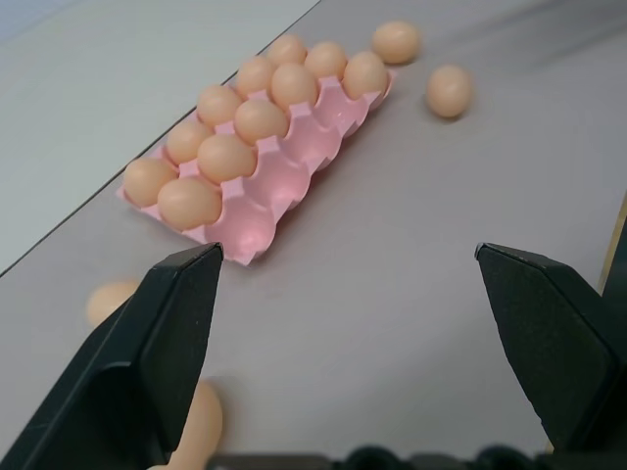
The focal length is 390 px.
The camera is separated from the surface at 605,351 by 6 cm.
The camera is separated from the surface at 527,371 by 8 cm.
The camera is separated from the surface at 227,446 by 21 cm.
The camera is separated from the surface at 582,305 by 7 cm.
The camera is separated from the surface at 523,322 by 8 cm.
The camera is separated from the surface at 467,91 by 31 cm.
